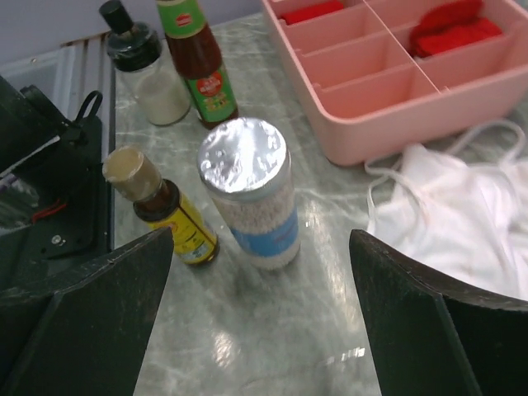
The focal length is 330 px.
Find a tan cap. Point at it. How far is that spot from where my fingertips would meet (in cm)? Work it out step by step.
Where the fingertips would meet: pixel (258, 236), depth ≈ 14.9 cm
Tan cap: pixel (130, 172), depth ≈ 19.9 cm
Ahead = object depth - fingertip depth = 19.9 - 14.9 = 5.0 cm
Right of the fingertips ≈ -8.1 cm
Down from the fingertips ≈ -3.3 cm
Distance = √(ahead² + right² + down²) = √(5.0² + (-8.1)² + (-3.3)²) = 10.1 cm
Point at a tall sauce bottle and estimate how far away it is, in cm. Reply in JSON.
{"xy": [193, 45], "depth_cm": 31.2}
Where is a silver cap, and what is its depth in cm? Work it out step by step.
Location: (242, 156)
Edges: (200, 174), (286, 145)
Span in pixels = √((286 - 200)² + (174 - 145)²) = 91 px
Actual span ≈ 5.5 cm
Distance from the camera = focal length · actual span / span in pixels = 330 · 5.5 / 91 = 19.9 cm
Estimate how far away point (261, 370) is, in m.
0.271
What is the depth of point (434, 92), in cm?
31.1
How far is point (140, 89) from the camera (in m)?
0.377
